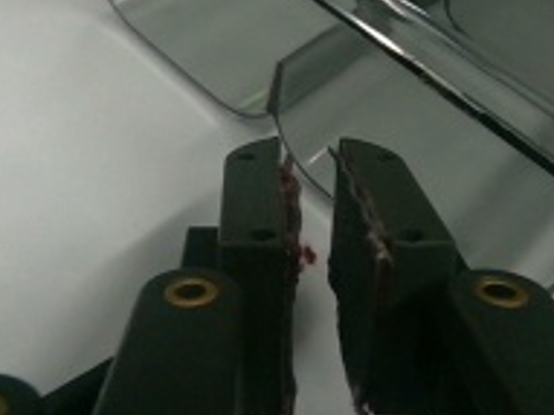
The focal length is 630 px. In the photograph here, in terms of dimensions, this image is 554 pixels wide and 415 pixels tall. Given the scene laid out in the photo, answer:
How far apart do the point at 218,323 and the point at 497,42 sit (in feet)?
0.413

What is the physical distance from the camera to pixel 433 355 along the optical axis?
7.4 cm

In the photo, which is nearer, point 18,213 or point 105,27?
point 18,213

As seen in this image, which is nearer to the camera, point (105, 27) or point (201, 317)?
point (201, 317)

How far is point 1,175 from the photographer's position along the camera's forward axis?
0.409ft

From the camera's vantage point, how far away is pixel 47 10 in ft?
0.492

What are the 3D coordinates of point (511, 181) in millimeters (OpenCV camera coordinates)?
(33, -4, 90)

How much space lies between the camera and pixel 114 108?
13.7 cm

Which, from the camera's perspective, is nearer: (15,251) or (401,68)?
(401,68)

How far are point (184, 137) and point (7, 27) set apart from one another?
0.054 m

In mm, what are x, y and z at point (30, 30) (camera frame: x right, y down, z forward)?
(-59, -43, 146)

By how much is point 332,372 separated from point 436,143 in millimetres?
45

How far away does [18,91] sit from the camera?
136mm

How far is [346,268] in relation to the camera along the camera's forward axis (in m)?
0.089

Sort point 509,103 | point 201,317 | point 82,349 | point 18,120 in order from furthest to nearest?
point 18,120 → point 82,349 → point 509,103 → point 201,317

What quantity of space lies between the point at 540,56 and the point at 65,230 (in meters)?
0.122

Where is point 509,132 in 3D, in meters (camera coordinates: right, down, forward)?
(0.031, -0.010, 0.085)

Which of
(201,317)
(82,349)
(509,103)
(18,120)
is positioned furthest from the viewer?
(18,120)

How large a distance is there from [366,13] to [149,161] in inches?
2.32

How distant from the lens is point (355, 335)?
3.35 inches

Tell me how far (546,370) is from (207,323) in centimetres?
3.2

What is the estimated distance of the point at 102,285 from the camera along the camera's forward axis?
0.116 meters

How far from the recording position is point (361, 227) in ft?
0.265
